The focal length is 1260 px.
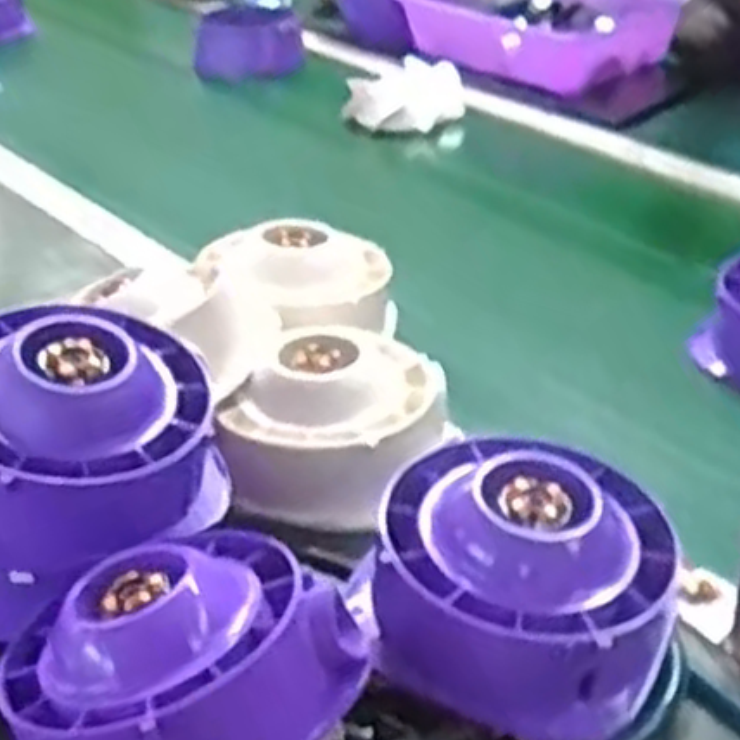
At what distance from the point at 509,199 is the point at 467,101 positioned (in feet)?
0.526

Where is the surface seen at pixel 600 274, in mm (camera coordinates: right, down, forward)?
(186, -77, 1032)

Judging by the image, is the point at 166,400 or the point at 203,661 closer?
the point at 203,661

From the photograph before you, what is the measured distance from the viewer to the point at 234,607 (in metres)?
0.500

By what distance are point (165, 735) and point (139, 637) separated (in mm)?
40

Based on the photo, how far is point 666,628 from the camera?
550 mm

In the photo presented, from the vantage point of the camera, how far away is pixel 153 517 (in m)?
0.576

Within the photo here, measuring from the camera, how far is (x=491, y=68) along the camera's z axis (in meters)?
1.341

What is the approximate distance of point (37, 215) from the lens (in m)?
1.142

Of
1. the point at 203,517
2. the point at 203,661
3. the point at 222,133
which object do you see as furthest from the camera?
the point at 222,133

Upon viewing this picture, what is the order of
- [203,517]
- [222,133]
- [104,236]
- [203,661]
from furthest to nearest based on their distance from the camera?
[222,133]
[104,236]
[203,517]
[203,661]

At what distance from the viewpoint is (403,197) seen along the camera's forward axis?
119.1 cm

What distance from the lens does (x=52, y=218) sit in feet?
3.709

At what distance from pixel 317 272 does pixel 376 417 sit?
0.593 ft

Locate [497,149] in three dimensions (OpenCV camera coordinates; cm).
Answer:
(12.0, -20.8, 121.3)

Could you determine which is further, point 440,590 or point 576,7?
point 576,7

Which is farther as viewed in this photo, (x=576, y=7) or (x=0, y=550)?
(x=576, y=7)

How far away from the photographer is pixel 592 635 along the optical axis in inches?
19.38

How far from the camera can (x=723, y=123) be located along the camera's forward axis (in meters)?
1.201

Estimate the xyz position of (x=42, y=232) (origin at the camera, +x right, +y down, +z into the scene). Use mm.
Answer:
(-296, -124, 1138)

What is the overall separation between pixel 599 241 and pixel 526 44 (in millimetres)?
366

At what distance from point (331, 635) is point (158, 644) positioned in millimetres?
69

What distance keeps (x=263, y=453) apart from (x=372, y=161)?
23.49 inches
